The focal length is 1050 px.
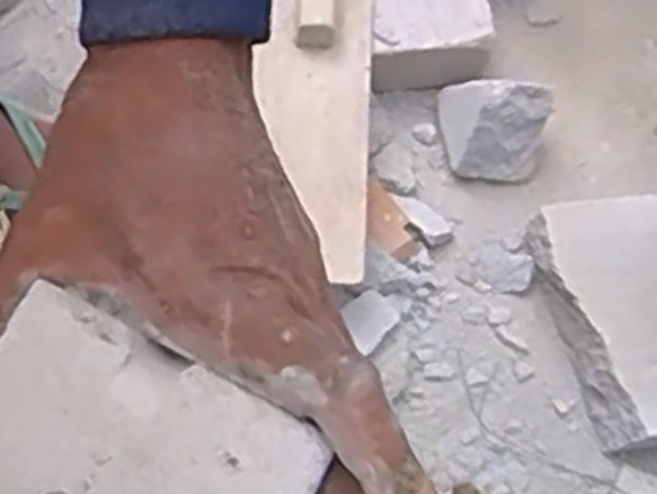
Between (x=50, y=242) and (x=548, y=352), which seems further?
(x=548, y=352)

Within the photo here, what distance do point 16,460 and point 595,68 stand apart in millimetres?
862

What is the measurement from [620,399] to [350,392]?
24.72 inches

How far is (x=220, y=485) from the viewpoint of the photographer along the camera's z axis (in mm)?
291

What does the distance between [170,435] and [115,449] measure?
1.6 centimetres

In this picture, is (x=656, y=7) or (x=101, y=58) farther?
(x=656, y=7)

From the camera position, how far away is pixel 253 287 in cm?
30.0

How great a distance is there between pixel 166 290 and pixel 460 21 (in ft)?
2.33

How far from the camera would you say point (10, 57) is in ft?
3.24

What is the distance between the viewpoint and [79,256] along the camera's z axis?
1.005ft

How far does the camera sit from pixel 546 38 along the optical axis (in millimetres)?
1050

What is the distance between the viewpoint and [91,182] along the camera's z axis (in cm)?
30.8

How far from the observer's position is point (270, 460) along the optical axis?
0.29 meters

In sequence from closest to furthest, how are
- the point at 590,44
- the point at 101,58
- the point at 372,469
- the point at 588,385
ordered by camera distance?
the point at 372,469
the point at 101,58
the point at 588,385
the point at 590,44

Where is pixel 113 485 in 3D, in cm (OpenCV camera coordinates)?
(-5.9, 6.5, 29.1)

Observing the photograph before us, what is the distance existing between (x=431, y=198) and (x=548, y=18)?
9.51 inches

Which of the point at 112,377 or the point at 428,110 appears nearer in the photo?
the point at 112,377

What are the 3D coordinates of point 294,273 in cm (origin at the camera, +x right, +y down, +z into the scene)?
(-1.1, 0.8, 31.3)

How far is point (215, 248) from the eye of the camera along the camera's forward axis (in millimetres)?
300

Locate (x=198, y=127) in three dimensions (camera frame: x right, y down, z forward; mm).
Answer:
(-39, -36, 313)

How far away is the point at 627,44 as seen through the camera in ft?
3.47

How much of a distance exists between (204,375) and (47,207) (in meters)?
0.07

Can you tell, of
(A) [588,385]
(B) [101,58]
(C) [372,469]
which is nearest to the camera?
(C) [372,469]
